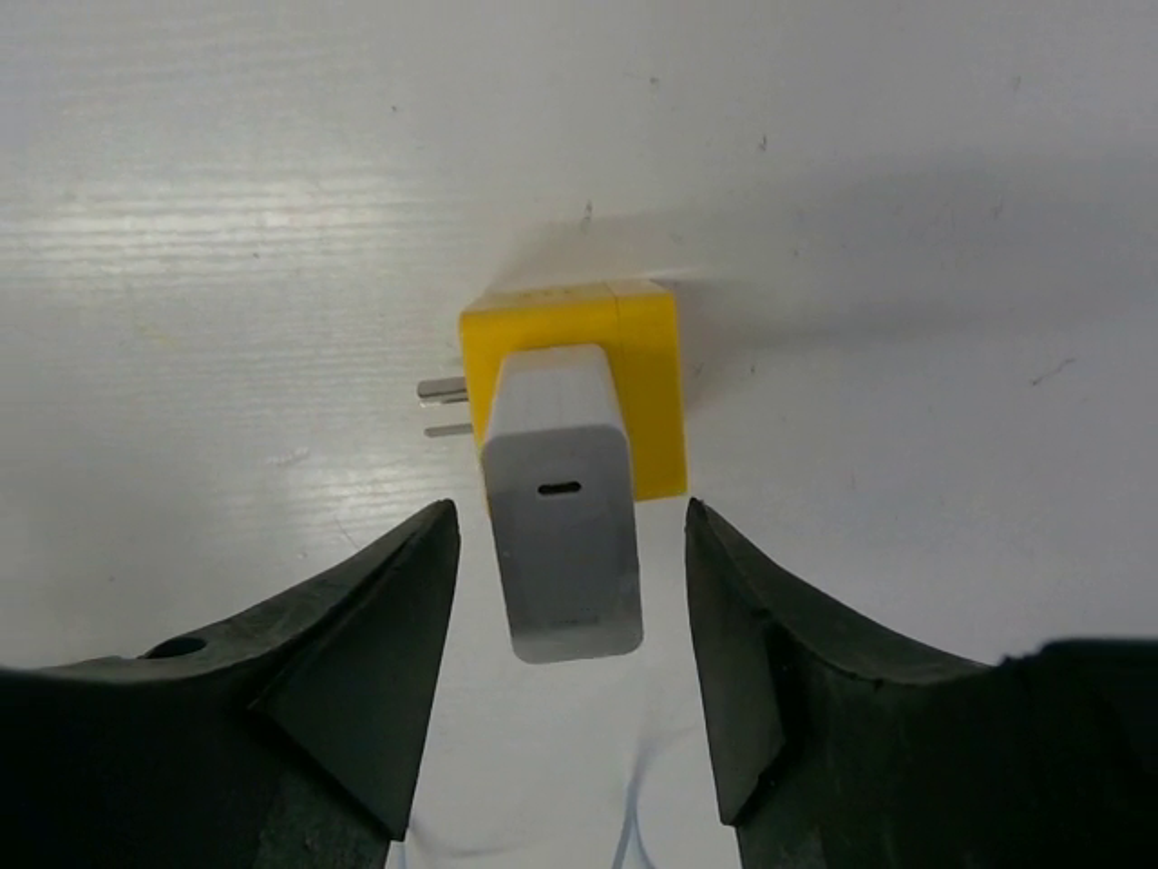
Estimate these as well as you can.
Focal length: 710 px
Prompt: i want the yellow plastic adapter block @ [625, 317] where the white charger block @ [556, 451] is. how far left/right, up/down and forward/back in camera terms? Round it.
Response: left by 1 in; down by 1 in; back by 2 in

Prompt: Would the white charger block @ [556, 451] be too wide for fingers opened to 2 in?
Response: nope

